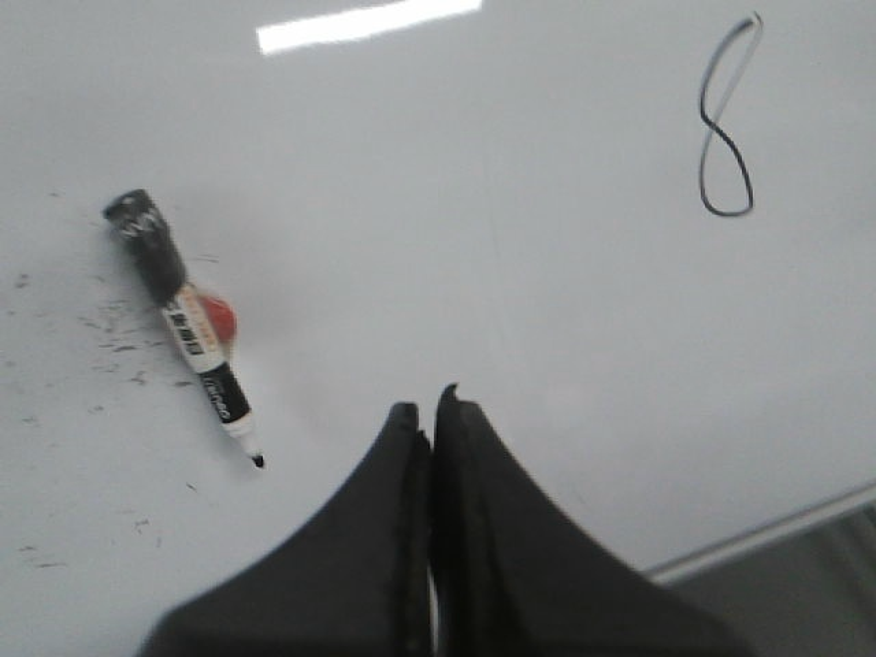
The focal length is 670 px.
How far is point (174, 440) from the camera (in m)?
0.34
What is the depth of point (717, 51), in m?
0.36
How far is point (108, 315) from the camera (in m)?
0.31
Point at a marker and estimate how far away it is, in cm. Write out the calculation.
Pixel: (144, 232)
Endpoints: (123, 196), (254, 432)
Size in pixels = sqrt((254 - 123)^2 + (432 - 196)^2) = 270 px
True size ≈ 12.1 cm
Distance = focal length * true size / size in pixels = 670 * 12.1 / 270 = 30.0 cm
